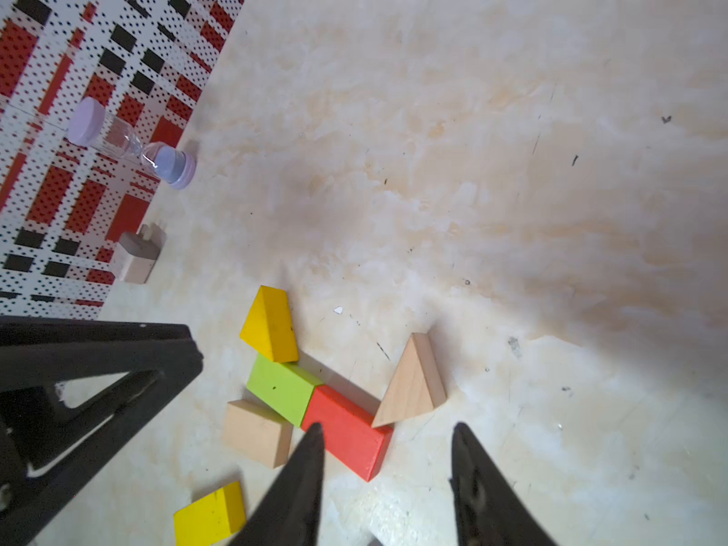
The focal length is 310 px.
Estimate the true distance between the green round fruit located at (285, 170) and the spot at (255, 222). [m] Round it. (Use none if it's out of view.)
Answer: none
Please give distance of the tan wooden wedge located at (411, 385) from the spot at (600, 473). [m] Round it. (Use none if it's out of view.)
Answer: Close to 0.10 m.
